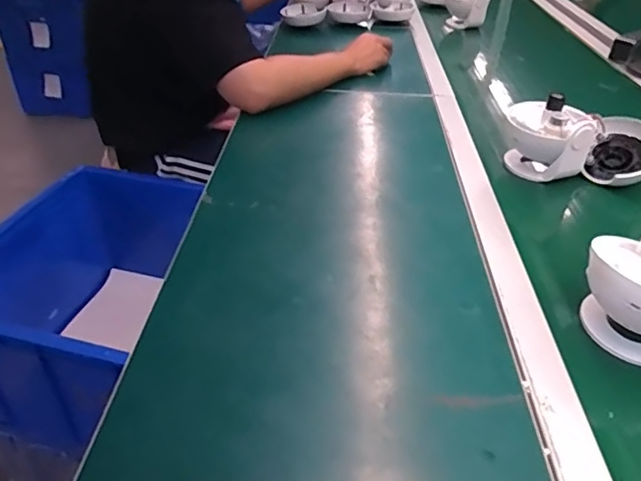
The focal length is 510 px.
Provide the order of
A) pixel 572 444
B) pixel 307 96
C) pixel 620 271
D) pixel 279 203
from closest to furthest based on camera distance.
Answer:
1. pixel 572 444
2. pixel 620 271
3. pixel 279 203
4. pixel 307 96

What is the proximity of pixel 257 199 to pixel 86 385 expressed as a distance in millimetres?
359

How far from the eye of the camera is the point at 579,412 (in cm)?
43.9

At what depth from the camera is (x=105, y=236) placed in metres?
1.078

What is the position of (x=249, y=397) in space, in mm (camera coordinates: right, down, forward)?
(-59, 130, 438)

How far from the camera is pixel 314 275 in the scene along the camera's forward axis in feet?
1.834

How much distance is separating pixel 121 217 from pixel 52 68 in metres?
1.810

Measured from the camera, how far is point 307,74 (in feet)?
3.075

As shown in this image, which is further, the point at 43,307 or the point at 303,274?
the point at 43,307

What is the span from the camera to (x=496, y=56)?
2291 millimetres

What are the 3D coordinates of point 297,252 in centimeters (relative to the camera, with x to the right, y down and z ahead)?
(-2.6, 1.3, 58.6)

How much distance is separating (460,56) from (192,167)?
808 millimetres

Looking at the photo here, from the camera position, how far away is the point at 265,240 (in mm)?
596

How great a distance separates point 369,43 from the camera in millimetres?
1005

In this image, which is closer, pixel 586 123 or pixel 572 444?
pixel 572 444

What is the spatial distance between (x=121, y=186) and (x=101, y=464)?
0.736 meters

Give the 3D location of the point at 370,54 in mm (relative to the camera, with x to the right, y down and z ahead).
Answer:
(100, -376, 1011)

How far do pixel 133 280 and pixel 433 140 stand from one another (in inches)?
29.28

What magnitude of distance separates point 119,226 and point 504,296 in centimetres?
82.2

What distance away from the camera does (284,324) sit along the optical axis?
0.495 meters

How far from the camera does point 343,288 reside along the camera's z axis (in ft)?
1.815

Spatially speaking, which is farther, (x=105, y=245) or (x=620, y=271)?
(x=105, y=245)

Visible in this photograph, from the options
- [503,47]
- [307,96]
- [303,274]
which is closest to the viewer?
[303,274]
